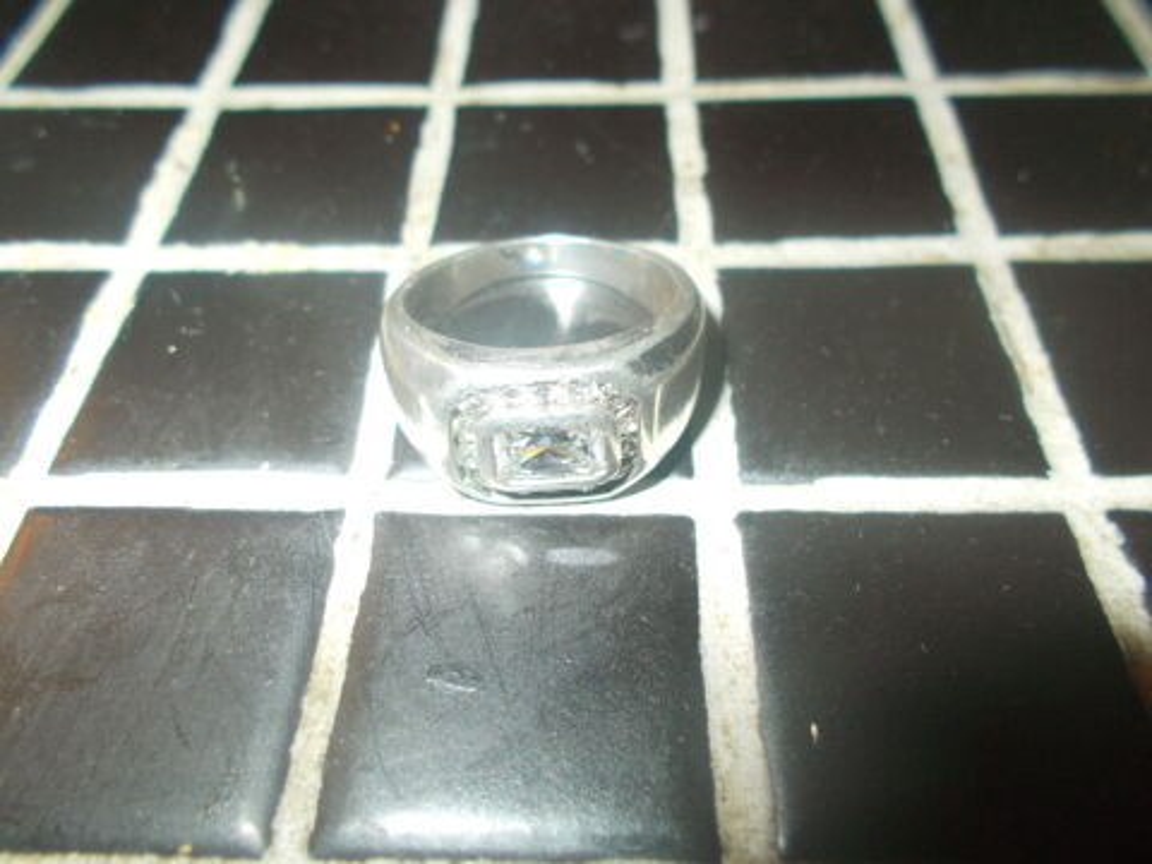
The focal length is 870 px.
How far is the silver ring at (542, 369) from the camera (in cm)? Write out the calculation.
Edge pixels: (382, 363), (705, 363)
True span ≈ 2.3 cm
Apparent span = 705 - 382 = 323 px
Distance from the camera = focal length × true span / apparent span = 870 × 2.3 / 323 = 6.2 cm
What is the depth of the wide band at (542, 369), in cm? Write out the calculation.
Edge pixels: (381, 357), (705, 357)
True span ≈ 2.3 cm
Apparent span = 705 - 381 = 324 px
Distance from the camera = focal length × true span / apparent span = 870 × 2.3 / 324 = 6.2 cm
